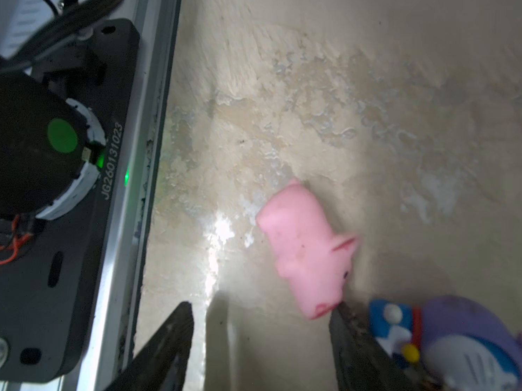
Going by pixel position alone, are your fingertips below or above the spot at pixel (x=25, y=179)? In the image, the fingertips are below the spot at pixel (x=25, y=179).
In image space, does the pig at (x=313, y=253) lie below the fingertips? No.
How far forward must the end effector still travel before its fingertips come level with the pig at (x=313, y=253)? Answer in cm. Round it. Approximately 1 cm.
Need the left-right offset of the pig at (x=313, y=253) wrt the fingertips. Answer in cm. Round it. 2 cm right, approximately.
